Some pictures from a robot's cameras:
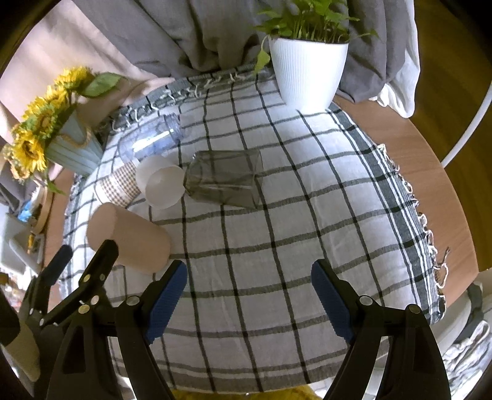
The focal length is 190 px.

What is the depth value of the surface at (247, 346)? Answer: 186 mm
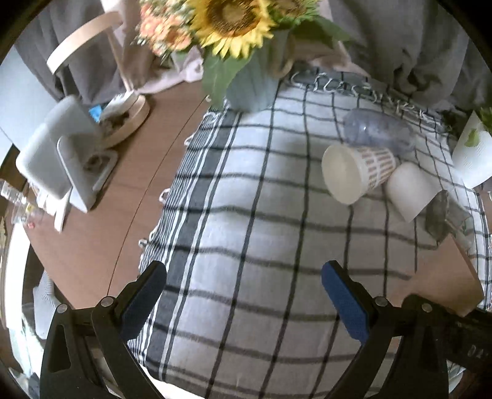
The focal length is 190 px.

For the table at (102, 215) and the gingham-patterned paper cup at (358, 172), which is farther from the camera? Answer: the table
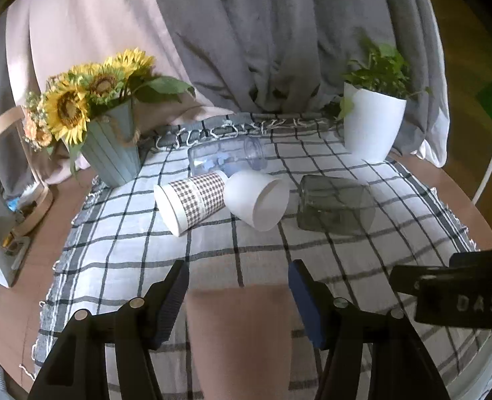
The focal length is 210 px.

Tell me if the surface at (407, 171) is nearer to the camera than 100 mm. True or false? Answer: false
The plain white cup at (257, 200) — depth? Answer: 223 mm
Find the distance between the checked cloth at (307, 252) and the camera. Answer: 236 mm
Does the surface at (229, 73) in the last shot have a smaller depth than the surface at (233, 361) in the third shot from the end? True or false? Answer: false
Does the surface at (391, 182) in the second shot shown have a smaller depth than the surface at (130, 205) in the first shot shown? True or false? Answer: true
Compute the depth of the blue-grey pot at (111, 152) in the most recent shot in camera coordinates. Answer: 318 mm
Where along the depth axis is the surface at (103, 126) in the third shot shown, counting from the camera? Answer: 276 mm
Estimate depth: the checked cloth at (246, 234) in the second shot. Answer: 222 mm
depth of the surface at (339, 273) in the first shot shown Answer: 204 mm
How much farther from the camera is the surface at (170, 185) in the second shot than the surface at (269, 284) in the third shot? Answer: 65 mm
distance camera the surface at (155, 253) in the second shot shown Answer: 225 mm
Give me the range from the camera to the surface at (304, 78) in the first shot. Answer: 254 mm
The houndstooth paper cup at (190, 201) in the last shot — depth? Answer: 241 mm
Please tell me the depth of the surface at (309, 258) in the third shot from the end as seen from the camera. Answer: 218 mm
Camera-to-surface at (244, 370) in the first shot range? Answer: 172 mm
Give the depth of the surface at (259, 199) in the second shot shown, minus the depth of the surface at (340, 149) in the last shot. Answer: -183 mm
